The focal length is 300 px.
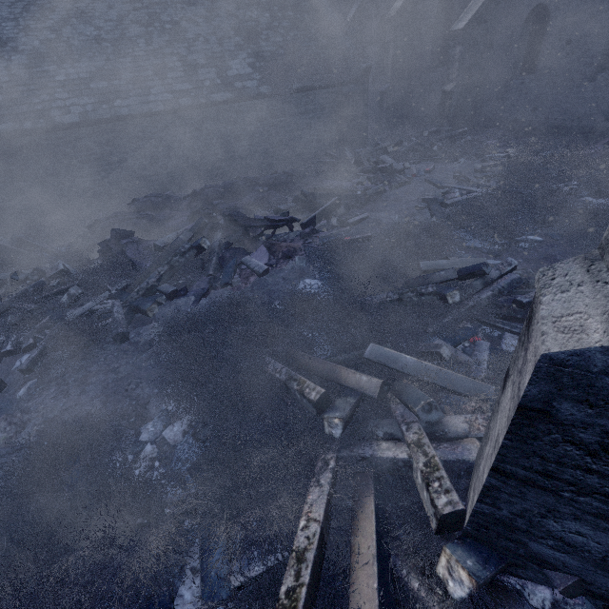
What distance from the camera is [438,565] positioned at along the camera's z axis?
198 centimetres

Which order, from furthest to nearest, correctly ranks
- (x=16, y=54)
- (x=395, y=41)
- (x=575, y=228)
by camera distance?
1. (x=395, y=41)
2. (x=16, y=54)
3. (x=575, y=228)

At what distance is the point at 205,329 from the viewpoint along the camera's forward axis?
4.42 meters

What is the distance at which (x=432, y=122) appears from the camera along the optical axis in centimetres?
1533

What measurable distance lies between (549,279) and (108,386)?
4926 mm

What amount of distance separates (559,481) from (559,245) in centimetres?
616

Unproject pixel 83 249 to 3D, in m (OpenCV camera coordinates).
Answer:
(-5.69, -1.41, 7.83)

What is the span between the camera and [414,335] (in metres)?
4.19

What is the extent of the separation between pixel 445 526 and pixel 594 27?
580 inches

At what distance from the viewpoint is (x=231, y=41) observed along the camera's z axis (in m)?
11.9

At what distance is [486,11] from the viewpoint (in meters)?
11.4

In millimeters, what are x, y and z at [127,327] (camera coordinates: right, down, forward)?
(-2932, 387, 5059)

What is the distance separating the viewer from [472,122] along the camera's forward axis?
1351 cm

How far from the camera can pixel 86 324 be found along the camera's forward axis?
5008 mm

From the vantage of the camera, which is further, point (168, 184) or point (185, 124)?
point (168, 184)

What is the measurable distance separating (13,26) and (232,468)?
15994 mm

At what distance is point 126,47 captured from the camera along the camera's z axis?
35.8ft

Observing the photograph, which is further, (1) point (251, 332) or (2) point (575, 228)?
(2) point (575, 228)

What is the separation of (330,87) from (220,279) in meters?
10.9

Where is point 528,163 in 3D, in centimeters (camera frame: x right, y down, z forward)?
(665, -419, 904)

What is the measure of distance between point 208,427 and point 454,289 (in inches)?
142

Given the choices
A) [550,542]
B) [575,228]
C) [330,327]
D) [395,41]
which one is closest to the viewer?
[550,542]

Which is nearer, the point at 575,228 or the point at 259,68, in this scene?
the point at 575,228
